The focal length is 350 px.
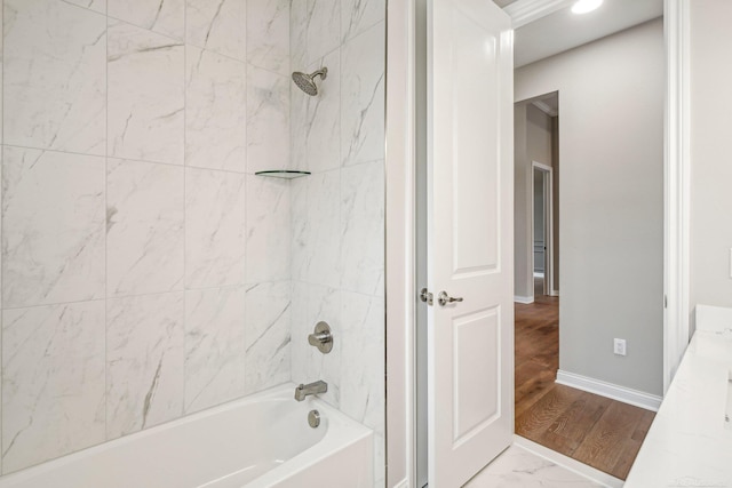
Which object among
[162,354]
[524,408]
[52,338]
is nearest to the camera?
[52,338]

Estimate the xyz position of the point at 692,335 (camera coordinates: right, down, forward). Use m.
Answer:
(1.24, 0.35, 1.35)

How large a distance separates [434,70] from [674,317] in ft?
4.44

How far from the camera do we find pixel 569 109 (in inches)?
109

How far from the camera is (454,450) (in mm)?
1547

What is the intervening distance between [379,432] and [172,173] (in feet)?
4.63

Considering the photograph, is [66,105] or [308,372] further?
[308,372]

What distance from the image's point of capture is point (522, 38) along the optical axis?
2.66 m

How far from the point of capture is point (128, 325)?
1436 mm

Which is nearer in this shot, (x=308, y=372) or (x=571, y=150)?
(x=308, y=372)

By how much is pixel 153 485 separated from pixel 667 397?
5.84 ft

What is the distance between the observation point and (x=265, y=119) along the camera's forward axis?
1.83m

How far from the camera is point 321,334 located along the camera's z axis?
1696 mm

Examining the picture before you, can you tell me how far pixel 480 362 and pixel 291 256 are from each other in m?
1.11

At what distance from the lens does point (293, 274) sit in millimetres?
1940

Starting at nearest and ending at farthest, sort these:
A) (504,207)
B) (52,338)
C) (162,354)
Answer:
1. (52,338)
2. (162,354)
3. (504,207)

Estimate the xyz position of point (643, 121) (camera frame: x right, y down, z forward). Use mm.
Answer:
(1905, -841, 2432)

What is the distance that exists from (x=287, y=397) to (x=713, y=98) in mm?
2203

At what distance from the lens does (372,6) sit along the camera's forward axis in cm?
149

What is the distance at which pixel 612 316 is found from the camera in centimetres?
256

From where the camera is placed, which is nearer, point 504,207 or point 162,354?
point 162,354

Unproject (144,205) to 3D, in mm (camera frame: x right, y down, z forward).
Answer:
(-914, -161, 1462)

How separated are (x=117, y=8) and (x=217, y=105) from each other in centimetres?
48
